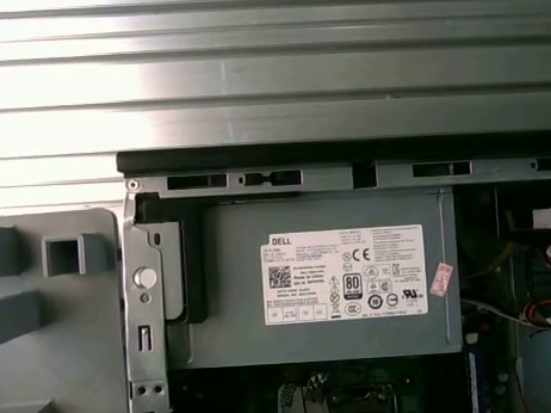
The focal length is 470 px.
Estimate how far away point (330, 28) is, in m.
0.386
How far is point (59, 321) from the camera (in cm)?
37.0
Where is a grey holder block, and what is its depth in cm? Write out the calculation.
Location: (81, 253)
Endpoints: (41, 256), (109, 252)
Span in the image = sqrt((109 - 41)^2 + (256 - 252)^2) = 68 px
Physical span: about 5.1 cm
Distance = focal length * physical span / span in the image = 470 * 5.1 / 68 = 35.2 cm
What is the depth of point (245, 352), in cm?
22.1
